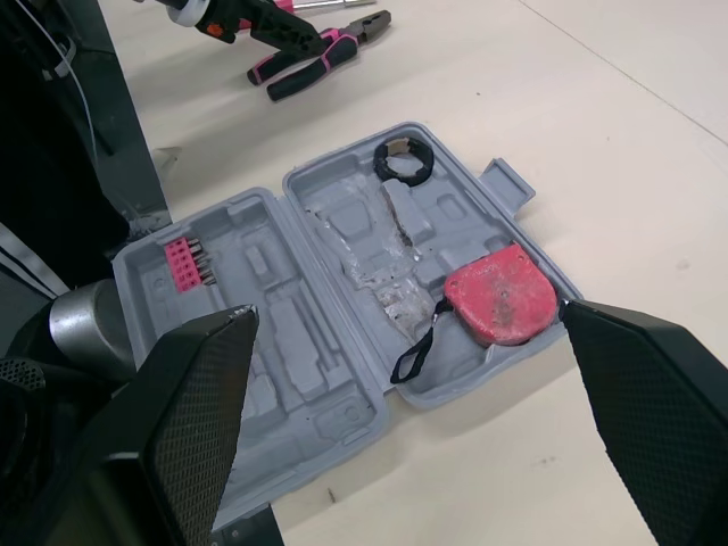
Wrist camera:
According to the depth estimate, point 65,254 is 86cm from the camera.
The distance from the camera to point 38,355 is 35cm.
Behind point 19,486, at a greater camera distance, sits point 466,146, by 12cm.
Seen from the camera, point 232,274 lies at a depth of 31cm.
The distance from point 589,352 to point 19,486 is 30cm.
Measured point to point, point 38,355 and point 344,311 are 26cm apart.
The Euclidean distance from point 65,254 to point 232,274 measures 74cm.
